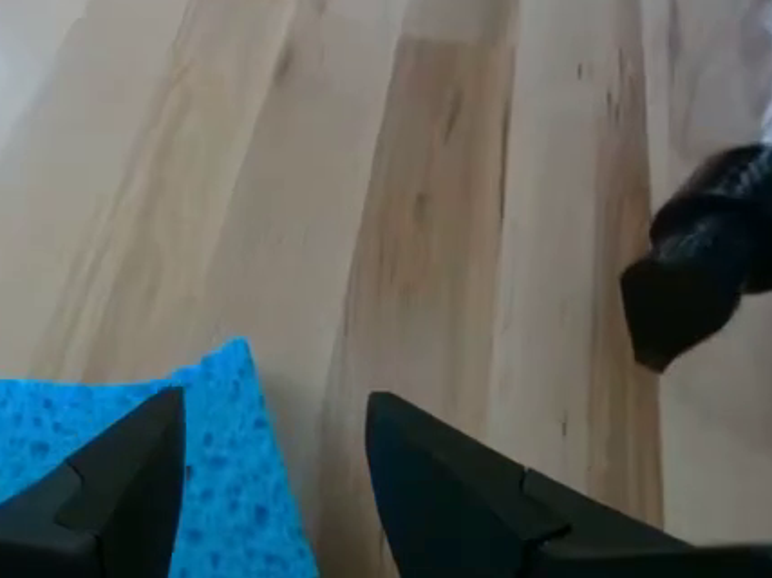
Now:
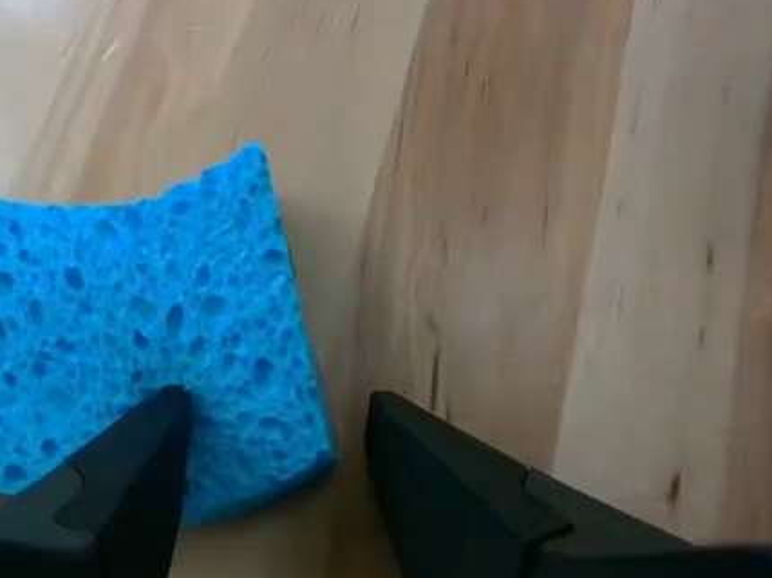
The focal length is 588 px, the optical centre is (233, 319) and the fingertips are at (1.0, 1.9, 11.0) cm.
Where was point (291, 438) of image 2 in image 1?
[289, 569]
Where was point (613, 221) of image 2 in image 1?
[500, 394]
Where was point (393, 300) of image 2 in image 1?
[348, 449]
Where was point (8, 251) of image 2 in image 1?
[43, 424]
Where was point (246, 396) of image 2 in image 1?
[250, 535]
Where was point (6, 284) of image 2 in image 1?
[43, 452]
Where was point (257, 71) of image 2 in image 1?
[233, 268]
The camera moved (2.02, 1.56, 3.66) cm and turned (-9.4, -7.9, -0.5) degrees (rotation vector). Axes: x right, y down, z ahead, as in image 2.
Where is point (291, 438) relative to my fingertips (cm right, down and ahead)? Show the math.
In image 1: (289, 569)
Lens distortion: small
Corrected for the turn = (289, 569) rotated by (9.4, 7.9, 0.5) degrees = (366, 466)
Disparity in x = 366 - 291 = 75 px
Pixels from centre = 366 - 233 = 133 px
Depth = (focal length × move right - pixels from centre × move ahead) / disparity = (588 × 2.02 - 133 × 3.66) / 75 = (1187.76 - 486.78) / 75 = 700.98 / 75 = 9.3 cm
Right of the camera = (x - centre x) × depth / focal length = (291 - 233) × 9.3 / 588 = 0.9 cm
Down from the camera = (y - centre y) × depth / focal length = (438 - 319) × 9.3 / 588 = 1.9 cm
Offset = (right, down, depth) - fingertips = (0.9, 1.9, 9.3) - (1.0, 1.9, 11.0) = (-0.1, 0.0, -1.7) cm
Between the fingers? yes
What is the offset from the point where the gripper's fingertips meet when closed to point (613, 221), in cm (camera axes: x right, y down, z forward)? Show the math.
In image 1: (500, 394)
Lens distortion: small
Corrected for the turn = (500, 394) rotated by (9.4, 7.9, 0.5) degrees = (602, 302)
Disparity in y = 302 - 221 = 81 px
Pixels from centre = 302 - 319 = -17 px
Depth = (focal length × move down - pixels from centre × move ahead) / disparity = (588 × 1.56 - (-17) × 3.66) / 81 = (917.28 - (-62.22)) / 81 = 979.5 / 81 = 12.1 cm
Right of the camera = (x - centre x) × depth / focal length = (613 - 233) × 12.1 / 588 = 7.8 cm
Down from the camera = (y - centre y) × depth / focal length = (221 - 319) × 12.1 / 588 = -2.0 cm
Offset = (right, down, depth) - fingertips = (7.8, -2.0, 12.1) - (1.0, 1.9, 11.0) = (6.8, -3.9, 1.1) cm
Between the fingers? no
